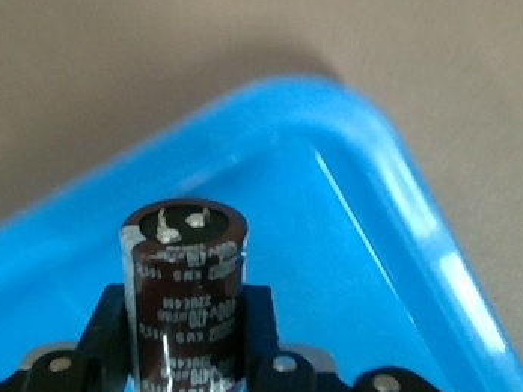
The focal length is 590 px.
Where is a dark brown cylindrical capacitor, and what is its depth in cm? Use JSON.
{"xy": [184, 279], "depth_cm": 12.6}
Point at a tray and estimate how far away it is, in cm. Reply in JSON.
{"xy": [385, 189], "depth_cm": 17.6}
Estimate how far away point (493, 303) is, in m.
0.22
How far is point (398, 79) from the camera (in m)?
0.20
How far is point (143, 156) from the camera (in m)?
0.17
